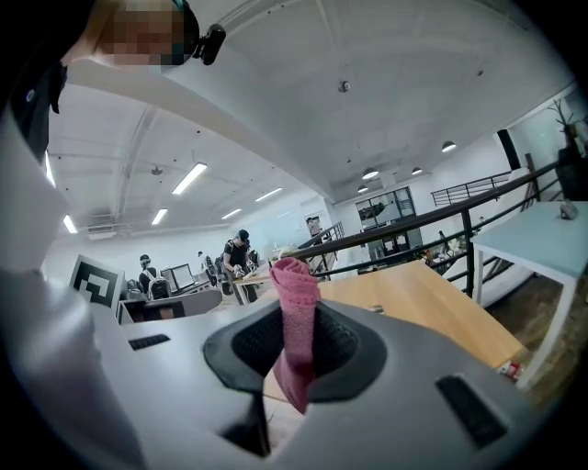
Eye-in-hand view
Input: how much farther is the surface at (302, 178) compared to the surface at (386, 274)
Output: It's 190.7 centimetres deeper.
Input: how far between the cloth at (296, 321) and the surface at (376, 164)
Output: ~689.9 centimetres
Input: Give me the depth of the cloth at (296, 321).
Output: I'd estimate 8.3 centimetres.
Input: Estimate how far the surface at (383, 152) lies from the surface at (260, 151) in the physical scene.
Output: It's about 528.3 centimetres.
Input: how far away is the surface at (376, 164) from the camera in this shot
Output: Looks like 527.6 centimetres.
